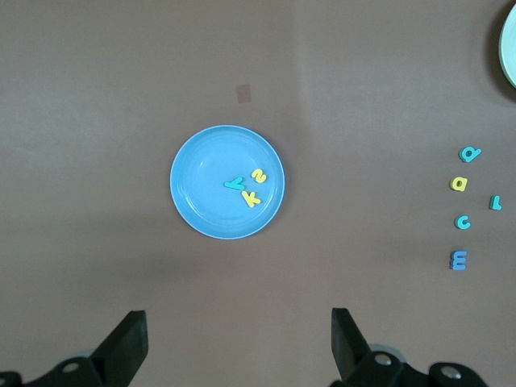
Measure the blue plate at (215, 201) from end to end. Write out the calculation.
Actual size ≈ 19.9 cm
Edges: (227, 125), (227, 239)
Size in pixels = 239 - 125 = 114 px
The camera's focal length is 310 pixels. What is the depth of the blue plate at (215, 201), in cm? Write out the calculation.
Depth = focal length * actual size / size in pixels = 310 * 19.9 / 114 = 54.1 cm
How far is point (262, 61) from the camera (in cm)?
53.7
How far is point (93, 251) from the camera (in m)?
0.579
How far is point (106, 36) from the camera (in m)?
0.529
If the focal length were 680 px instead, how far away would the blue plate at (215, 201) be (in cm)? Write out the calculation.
Depth = focal length * actual size / size in pixels = 680 * 19.9 / 114 = 118.7 cm
